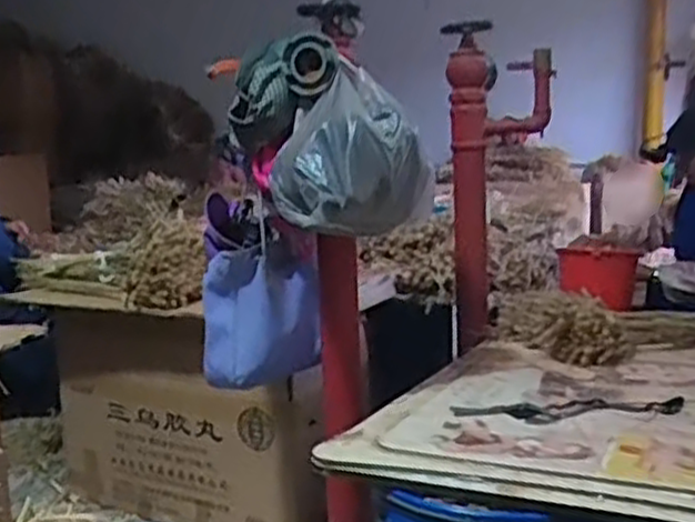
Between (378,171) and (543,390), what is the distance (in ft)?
1.57

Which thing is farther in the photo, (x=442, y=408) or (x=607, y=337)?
(x=607, y=337)

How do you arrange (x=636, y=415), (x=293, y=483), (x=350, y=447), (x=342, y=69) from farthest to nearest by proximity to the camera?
(x=293, y=483), (x=342, y=69), (x=636, y=415), (x=350, y=447)

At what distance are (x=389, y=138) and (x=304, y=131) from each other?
0.478 ft

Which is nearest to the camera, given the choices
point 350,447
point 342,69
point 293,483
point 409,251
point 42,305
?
point 350,447

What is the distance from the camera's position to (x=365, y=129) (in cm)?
144.6

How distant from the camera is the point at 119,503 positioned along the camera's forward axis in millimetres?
2231

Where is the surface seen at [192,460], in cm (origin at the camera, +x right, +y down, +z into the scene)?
(-37.8, 48.7, 203.1)

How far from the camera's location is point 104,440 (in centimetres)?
224.1

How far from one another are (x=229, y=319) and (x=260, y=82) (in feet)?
1.48

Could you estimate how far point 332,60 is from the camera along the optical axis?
1.53 metres

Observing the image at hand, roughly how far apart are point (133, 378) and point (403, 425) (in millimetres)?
1069

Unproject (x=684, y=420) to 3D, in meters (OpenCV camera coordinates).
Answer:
(0.527, 0.249, 1.324)

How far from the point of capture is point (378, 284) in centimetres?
231.4

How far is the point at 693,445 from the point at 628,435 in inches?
3.36

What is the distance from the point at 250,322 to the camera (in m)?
1.61

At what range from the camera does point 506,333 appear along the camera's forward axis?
1.95 m

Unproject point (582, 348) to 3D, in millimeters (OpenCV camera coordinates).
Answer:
(475, 177, 1711)

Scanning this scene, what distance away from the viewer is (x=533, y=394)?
1443 millimetres

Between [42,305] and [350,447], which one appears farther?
[42,305]

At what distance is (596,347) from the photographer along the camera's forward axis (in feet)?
5.64

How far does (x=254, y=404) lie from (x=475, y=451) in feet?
2.99

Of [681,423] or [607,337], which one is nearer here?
[681,423]
